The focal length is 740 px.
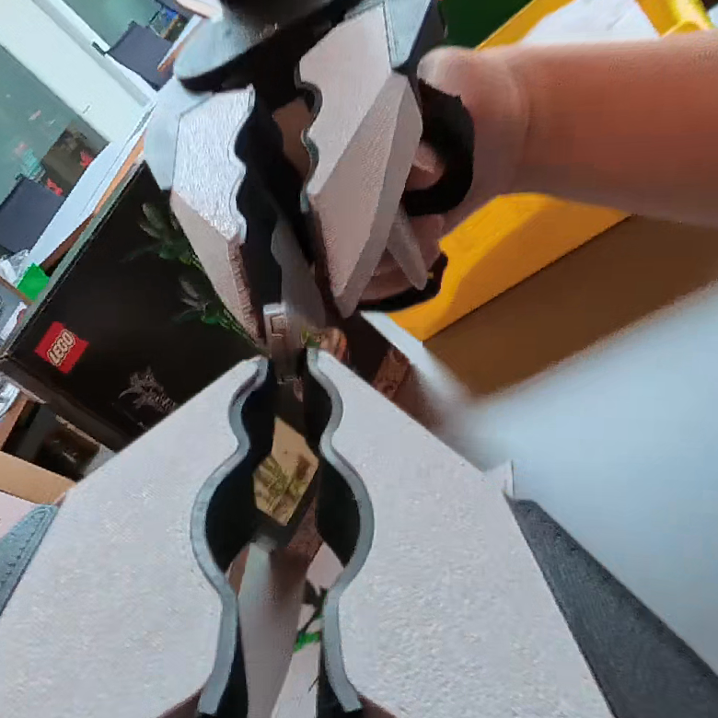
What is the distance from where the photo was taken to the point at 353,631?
76 millimetres

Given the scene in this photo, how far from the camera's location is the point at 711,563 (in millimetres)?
346

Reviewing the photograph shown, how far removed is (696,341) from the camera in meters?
0.441

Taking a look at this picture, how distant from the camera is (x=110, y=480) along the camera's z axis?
0.097 meters

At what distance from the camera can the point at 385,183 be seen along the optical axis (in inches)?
6.62

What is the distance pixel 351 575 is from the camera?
0.083 metres

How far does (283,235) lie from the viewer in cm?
20.8

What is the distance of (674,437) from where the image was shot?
40.6 centimetres

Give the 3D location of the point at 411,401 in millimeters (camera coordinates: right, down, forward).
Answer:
(39, 38, 592)

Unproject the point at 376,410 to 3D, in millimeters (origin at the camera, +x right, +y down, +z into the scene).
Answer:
(2, 9, 115)

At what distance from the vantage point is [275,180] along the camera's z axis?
8.37 inches
